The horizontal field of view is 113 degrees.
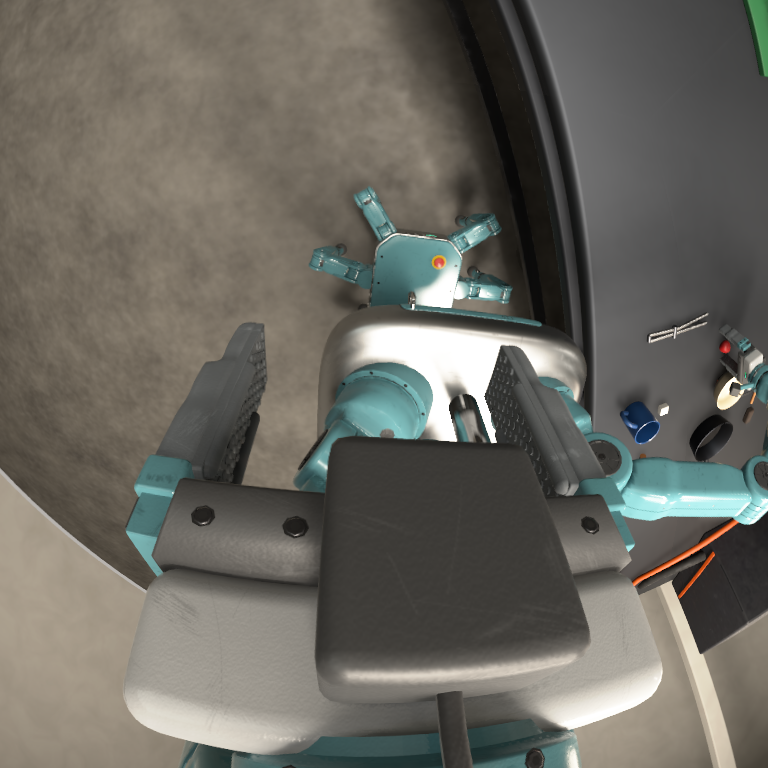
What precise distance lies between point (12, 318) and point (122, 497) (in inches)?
59.05

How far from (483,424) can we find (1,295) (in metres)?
2.427

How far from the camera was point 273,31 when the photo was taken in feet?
2.936

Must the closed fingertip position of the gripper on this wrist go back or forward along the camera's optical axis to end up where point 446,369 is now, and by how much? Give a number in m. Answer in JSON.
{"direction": "forward", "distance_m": 0.454}

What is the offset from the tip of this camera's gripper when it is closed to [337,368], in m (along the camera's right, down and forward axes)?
(-0.072, -0.015, 0.446)

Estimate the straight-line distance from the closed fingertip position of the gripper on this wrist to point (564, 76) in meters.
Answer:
0.590

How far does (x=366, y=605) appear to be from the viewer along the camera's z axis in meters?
0.036

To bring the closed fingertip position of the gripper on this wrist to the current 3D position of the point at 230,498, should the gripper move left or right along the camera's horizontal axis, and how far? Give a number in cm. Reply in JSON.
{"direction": "left", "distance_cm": 2.9}

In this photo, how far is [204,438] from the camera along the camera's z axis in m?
0.093

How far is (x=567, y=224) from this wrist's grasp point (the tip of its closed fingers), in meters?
0.626

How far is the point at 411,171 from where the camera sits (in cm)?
124.3

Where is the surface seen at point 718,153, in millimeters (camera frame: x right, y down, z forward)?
(640, -441, 449)

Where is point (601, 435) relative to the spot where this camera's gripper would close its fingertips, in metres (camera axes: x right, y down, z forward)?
(0.341, 0.090, 0.380)

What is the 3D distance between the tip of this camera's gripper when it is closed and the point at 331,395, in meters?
0.485

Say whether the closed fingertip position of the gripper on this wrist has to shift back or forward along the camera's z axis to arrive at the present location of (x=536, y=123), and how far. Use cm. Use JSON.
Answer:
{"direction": "forward", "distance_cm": 34.7}

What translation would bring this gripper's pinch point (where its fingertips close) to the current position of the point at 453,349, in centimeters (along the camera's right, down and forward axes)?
(10.9, -4.4, 43.5)

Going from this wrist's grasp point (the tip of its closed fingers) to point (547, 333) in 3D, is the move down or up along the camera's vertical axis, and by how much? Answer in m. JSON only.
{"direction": "up", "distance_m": 0.076}

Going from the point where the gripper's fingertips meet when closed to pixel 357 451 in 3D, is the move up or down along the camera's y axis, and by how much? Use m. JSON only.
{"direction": "down", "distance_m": 0.019}

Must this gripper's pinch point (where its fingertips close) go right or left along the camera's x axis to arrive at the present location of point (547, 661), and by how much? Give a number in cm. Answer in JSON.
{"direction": "right", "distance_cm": 1.9}

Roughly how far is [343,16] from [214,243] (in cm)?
98.7
